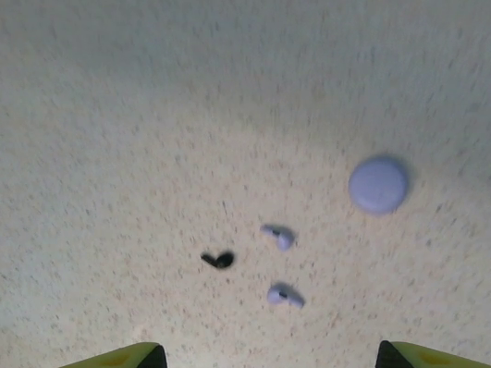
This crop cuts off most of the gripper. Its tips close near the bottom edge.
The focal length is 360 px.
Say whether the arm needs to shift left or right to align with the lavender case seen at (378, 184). right
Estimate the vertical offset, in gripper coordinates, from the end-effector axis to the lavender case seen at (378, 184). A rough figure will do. 0.03 meters down
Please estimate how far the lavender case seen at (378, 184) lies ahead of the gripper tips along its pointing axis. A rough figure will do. about 0.22 meters
